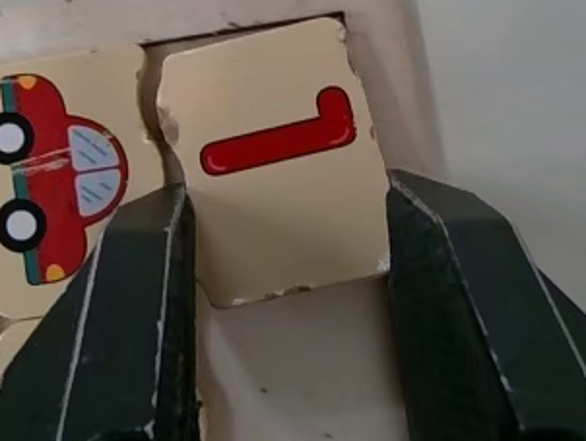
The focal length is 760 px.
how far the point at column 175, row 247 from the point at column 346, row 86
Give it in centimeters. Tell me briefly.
About 3.4 cm apart.
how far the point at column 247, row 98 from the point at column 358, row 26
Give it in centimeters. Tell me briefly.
About 1.9 cm apart.
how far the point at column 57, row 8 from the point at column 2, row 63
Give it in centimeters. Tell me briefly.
About 1.1 cm apart.
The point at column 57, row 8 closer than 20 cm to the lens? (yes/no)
yes
